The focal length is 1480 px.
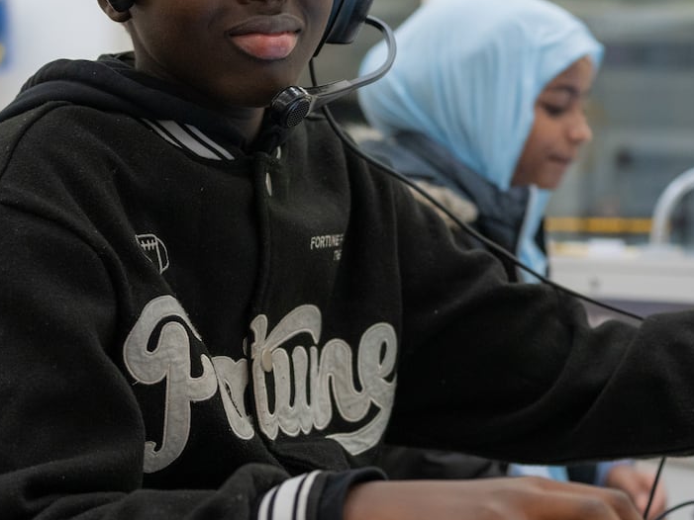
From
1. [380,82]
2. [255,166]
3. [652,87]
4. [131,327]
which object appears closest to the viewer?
[131,327]

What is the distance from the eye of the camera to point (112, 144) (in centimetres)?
93

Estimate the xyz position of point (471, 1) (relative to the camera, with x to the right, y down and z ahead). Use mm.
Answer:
(192, -400, 2283)

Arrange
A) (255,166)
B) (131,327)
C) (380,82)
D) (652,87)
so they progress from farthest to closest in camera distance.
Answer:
(652,87), (380,82), (255,166), (131,327)

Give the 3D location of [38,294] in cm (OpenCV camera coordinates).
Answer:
(-16, 2, 78)

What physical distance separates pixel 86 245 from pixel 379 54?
2.58 meters

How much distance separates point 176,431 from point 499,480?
30cm

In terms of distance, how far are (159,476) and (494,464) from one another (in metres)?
1.06

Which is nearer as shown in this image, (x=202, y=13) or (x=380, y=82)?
(x=202, y=13)

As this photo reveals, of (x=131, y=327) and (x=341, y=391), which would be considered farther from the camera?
(x=341, y=391)

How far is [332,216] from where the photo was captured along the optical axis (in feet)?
3.56

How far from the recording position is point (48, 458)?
742mm

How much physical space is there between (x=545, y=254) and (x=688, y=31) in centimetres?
199

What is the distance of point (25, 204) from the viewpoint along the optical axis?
0.82 m

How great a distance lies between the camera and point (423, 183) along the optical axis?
1.99m

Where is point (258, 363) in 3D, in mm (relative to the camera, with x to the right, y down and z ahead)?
(-57, 68, 986)

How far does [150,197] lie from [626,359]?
0.39m

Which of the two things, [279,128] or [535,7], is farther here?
[535,7]

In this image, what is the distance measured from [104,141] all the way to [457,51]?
134 cm

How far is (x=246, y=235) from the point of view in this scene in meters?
0.99

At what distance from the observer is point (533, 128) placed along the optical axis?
87.0 inches

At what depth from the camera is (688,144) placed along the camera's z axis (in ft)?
13.6

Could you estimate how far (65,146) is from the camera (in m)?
0.88
